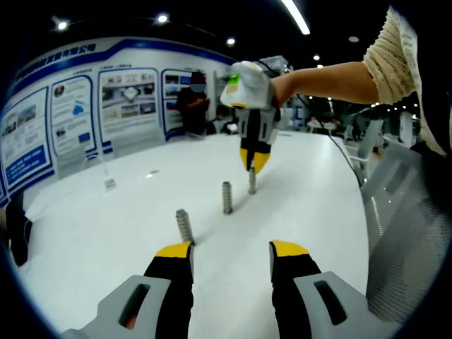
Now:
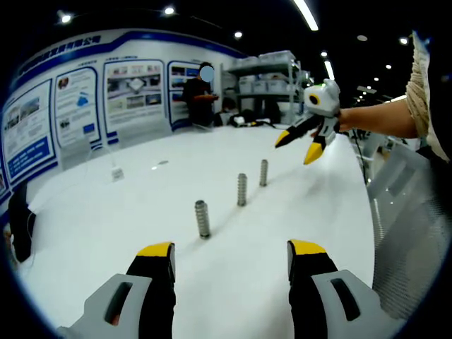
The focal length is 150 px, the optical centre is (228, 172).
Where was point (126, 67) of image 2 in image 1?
[120, 76]
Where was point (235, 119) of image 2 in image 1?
[228, 126]
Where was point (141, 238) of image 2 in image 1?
[131, 245]
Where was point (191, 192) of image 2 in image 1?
[180, 200]
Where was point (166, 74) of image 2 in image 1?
[160, 83]
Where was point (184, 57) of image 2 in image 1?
[178, 65]
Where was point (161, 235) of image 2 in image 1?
[149, 242]
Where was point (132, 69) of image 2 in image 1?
[126, 78]
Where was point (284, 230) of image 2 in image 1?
[272, 235]
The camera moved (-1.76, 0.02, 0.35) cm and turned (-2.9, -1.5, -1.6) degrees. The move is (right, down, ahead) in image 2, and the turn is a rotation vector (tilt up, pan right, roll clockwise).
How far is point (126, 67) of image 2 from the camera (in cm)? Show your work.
In image 1: (120, 76)
Lens distortion: too large to triangulate
Estimated depth ≈ 129.6 cm
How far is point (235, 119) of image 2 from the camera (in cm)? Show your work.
In image 1: (228, 126)
Lens distortion: small
With the camera's turn undone = (228, 126) rotated by (2.9, 1.5, 1.6) degrees = (233, 118)
Parallax in x = 233 − 235 = -2 px, too small to triangulate
Estimated depth ≈ 132.9 cm
